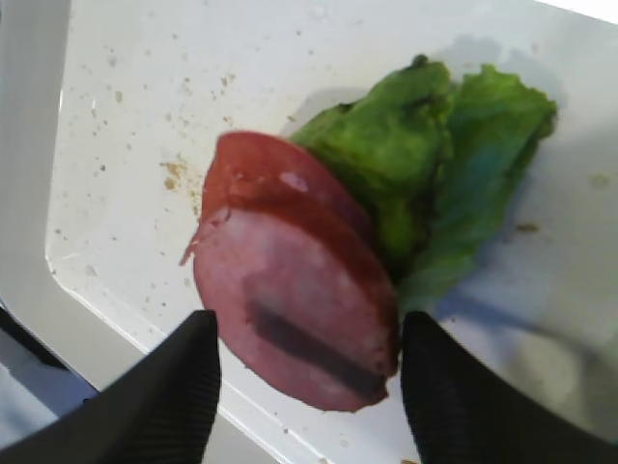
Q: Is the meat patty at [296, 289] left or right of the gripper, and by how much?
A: My estimate is 0.3 cm left.
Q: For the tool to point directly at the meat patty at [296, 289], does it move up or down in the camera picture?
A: It's up.
